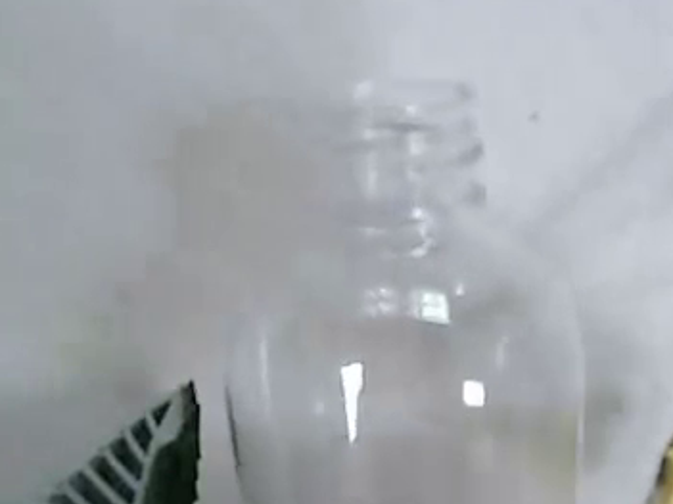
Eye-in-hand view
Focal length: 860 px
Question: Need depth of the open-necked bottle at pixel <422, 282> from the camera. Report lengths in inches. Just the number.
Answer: 4.6

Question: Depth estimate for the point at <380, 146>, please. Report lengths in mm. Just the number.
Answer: 119

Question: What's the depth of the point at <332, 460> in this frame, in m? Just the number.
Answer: 0.123

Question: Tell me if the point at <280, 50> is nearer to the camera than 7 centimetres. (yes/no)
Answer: No

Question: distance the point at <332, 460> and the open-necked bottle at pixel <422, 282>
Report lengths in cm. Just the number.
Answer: 2.9

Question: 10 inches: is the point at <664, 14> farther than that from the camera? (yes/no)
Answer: No

